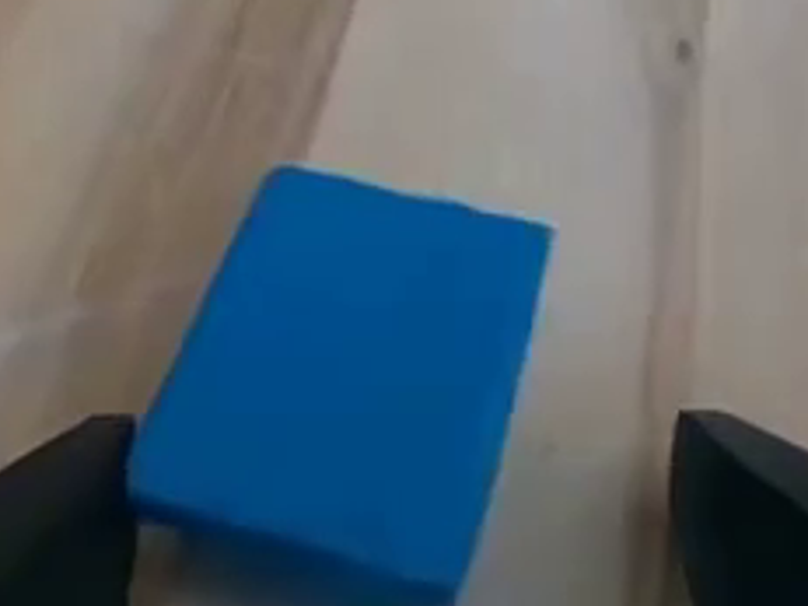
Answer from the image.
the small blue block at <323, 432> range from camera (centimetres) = 9.7
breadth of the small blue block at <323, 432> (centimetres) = 2.9
